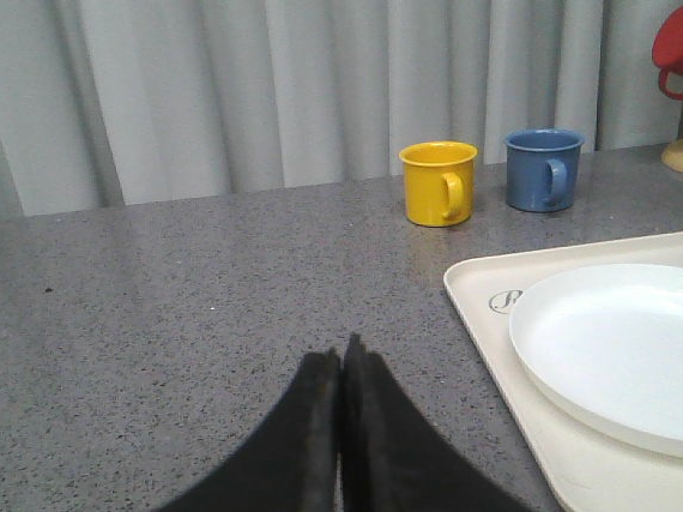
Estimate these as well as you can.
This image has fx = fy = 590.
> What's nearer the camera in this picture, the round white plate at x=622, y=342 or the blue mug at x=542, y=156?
the round white plate
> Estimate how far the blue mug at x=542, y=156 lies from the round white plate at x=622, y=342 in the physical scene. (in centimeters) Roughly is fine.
about 23 centimeters
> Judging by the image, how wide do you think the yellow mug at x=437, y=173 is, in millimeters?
about 66 millimeters
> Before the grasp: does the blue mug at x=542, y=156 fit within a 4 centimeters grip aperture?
no
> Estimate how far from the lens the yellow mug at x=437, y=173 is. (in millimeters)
about 553 millimeters
